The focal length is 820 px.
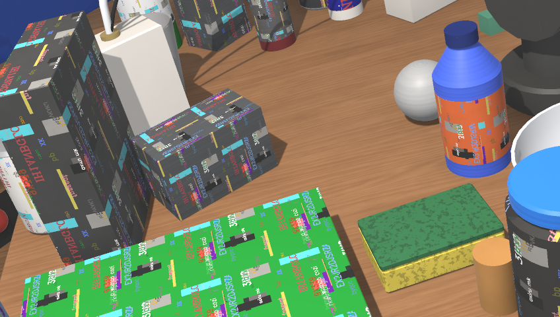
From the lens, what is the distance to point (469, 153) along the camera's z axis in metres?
0.78

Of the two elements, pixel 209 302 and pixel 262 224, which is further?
pixel 262 224

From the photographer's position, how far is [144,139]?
0.86 metres

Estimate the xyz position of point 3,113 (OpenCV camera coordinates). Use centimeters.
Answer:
(-23.5, -3.8, 69.8)

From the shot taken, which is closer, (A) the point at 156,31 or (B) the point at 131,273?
(B) the point at 131,273

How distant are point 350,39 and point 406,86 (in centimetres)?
26.9

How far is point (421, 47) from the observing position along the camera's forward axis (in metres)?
1.05

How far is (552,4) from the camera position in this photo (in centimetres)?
77.6

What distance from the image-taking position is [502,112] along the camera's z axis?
770mm

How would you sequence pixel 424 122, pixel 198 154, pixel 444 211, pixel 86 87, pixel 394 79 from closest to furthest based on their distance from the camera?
pixel 444 211
pixel 86 87
pixel 198 154
pixel 424 122
pixel 394 79

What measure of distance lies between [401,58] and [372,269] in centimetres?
39.4

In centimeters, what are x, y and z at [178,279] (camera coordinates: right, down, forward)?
(-8.6, 10.2, 69.7)

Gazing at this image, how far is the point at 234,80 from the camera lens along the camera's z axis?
1.11m

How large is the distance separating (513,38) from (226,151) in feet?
1.32

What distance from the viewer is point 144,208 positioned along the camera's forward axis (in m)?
0.88

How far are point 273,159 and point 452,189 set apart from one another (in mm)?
227

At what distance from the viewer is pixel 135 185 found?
863 millimetres

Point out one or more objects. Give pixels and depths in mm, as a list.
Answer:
- cylinder (494, 276): 621 mm
- ball (417, 90): 863 mm
- box (205, 152): 845 mm
- bottle (471, 104): 752 mm
